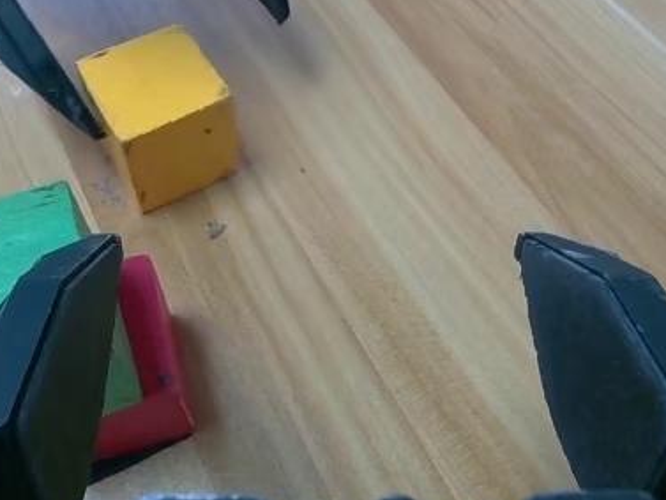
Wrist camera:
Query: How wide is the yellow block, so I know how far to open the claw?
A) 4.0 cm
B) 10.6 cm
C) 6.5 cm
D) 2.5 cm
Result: A) 4.0 cm
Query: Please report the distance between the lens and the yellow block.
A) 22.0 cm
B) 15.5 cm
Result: A) 22.0 cm
